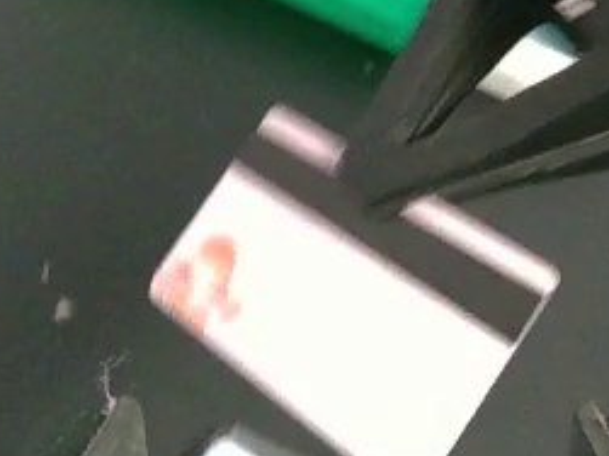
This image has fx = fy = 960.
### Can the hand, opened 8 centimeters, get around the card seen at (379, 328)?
yes

